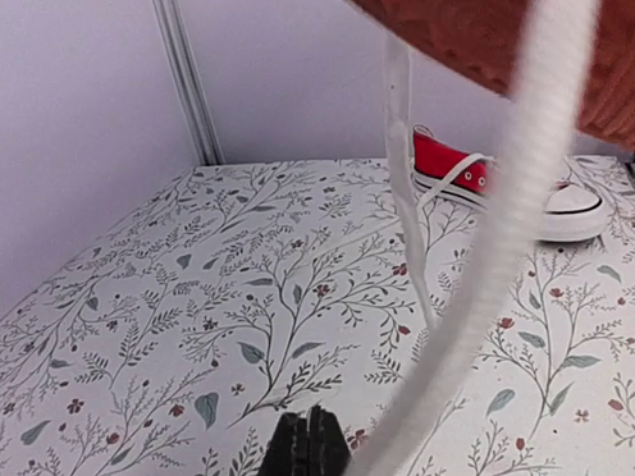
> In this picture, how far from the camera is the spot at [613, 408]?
22 cm
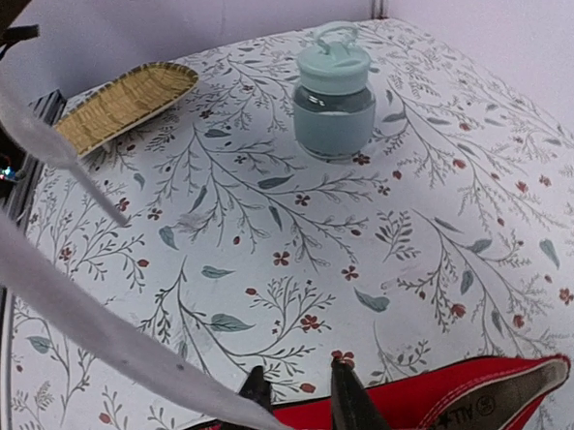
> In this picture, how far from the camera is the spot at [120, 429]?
18 cm
